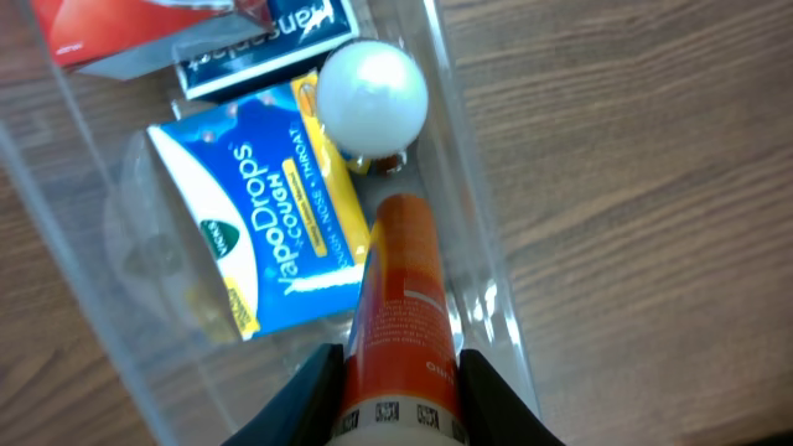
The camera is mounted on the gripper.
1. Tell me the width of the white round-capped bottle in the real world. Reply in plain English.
It's about 2.9cm across.
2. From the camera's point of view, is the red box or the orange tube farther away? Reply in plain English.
The red box is deeper.
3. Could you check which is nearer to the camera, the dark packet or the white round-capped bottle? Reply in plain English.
Should be the white round-capped bottle.
